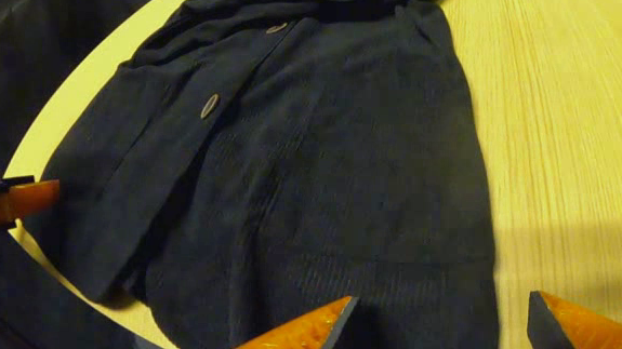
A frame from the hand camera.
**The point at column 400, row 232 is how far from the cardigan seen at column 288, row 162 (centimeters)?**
Around 8.0 centimeters.

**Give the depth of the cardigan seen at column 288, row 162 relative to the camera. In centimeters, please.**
That's 20.7 centimeters.

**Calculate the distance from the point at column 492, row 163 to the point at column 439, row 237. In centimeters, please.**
Around 5.9 centimeters.

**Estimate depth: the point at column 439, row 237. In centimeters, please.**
Roughly 15.6 centimeters from the viewpoint.

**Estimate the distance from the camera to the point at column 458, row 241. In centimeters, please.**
The camera is 15.2 centimeters from the point at column 458, row 241.

